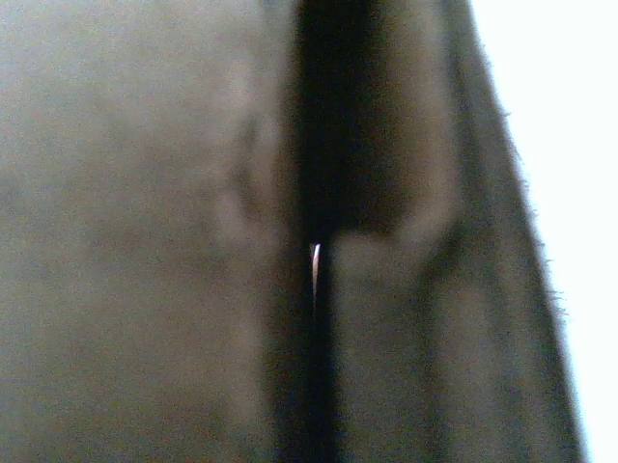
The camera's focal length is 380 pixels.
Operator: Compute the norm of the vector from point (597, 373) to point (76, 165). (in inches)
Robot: 10.2 inches
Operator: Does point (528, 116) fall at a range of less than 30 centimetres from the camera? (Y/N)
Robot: Y
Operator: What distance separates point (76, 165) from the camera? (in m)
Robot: 0.191 metres
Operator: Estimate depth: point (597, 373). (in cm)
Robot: 15.8 centimetres
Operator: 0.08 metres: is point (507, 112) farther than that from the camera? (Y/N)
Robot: Y
